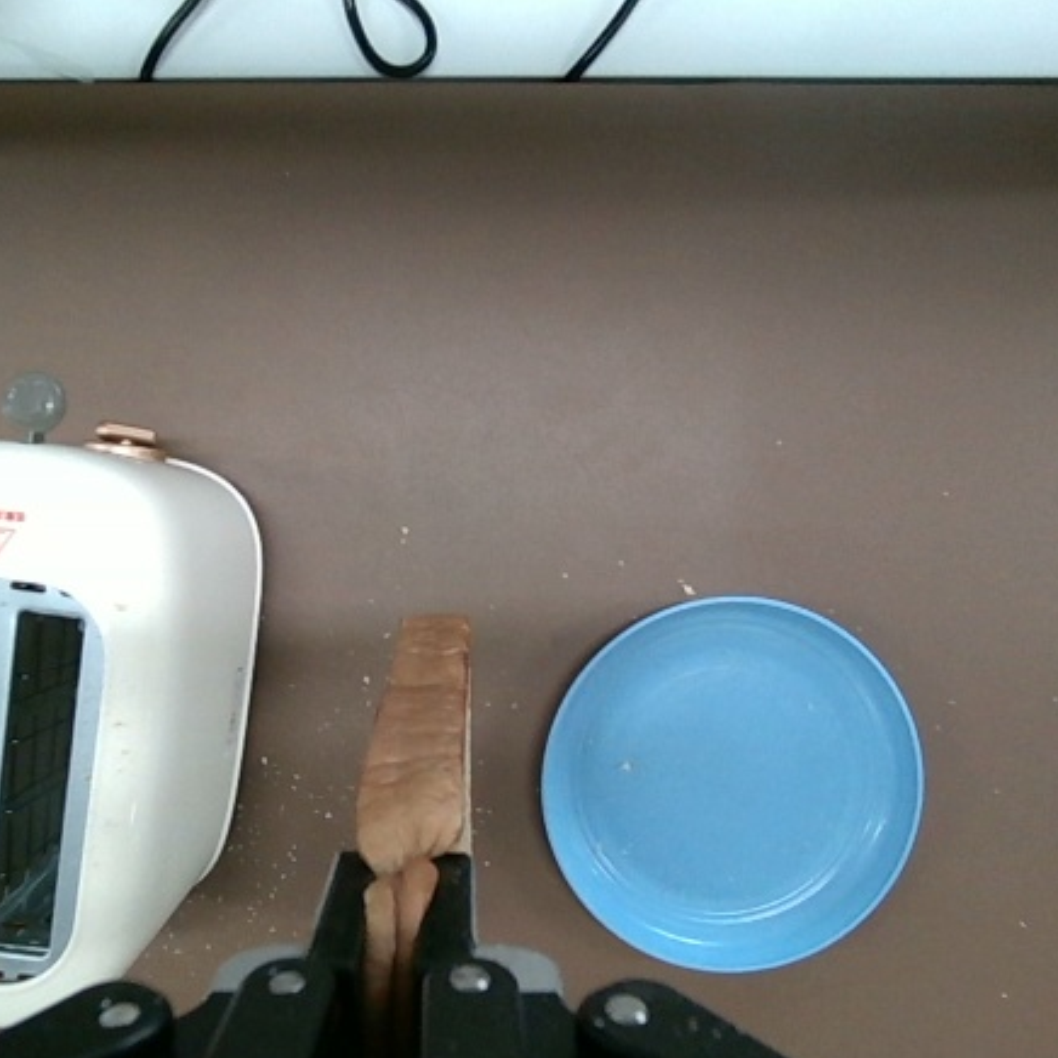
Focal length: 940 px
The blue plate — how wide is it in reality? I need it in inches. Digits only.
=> 7.8
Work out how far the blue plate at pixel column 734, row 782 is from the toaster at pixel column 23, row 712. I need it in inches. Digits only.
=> 13.9
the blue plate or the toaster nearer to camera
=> toaster
